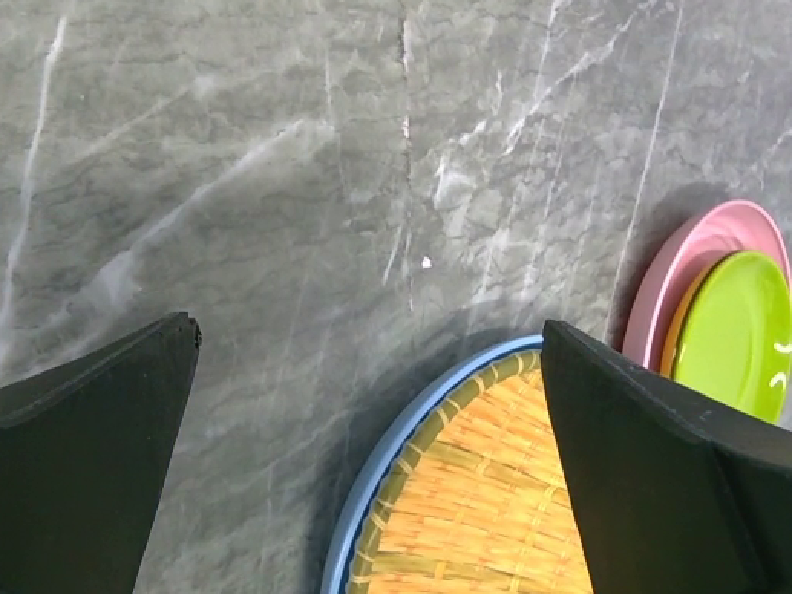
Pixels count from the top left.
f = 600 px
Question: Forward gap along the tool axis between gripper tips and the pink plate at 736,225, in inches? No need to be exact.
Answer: 7

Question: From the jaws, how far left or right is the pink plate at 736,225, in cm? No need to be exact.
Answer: right 22

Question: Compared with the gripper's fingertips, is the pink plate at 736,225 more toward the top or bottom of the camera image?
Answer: top

